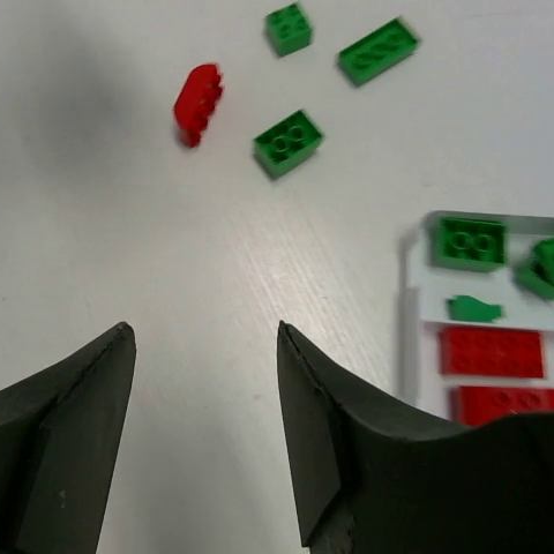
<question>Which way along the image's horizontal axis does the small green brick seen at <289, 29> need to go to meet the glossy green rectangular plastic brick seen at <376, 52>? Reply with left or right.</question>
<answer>right</answer>
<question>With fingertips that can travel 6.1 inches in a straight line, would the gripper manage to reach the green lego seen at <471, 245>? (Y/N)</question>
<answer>N</answer>
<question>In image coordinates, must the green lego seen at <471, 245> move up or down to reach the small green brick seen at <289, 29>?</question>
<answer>up</answer>
